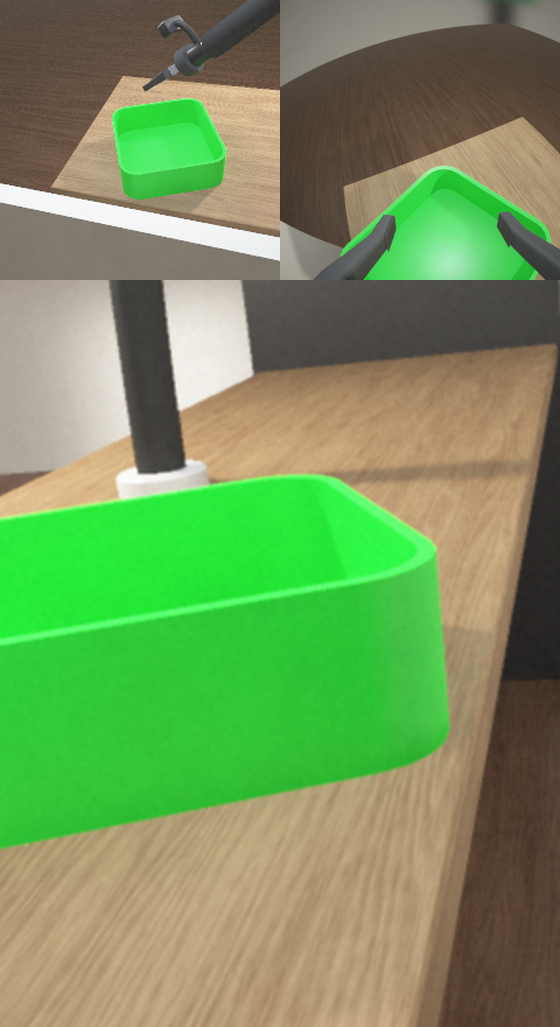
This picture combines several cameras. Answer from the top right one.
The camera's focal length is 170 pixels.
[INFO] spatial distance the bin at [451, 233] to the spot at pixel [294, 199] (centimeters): 142
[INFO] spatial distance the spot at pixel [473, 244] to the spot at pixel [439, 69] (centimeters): 220
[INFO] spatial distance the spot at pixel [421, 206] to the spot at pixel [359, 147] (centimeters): 118
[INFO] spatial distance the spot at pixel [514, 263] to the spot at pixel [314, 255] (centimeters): 72
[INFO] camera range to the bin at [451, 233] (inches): 11
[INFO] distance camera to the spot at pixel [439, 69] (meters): 2.16
